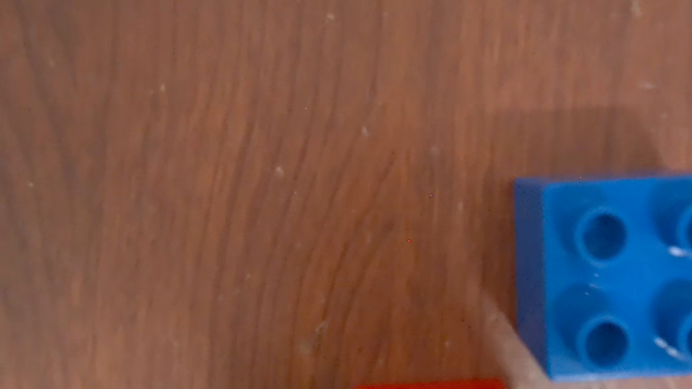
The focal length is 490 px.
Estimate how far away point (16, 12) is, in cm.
9.7
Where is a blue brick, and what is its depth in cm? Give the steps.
Pixel: (628, 274)
Opposite edges: (624, 178), (629, 377)
Span in the image = sqrt((629 - 624)^2 + (377 - 178)^2) = 199 px
Actual span: about 3.1 cm
Distance from the camera = focal length * actual span / span in the image = 490 * 3.1 / 199 = 7.6 cm
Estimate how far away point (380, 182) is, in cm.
10.0
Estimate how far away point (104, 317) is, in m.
0.102
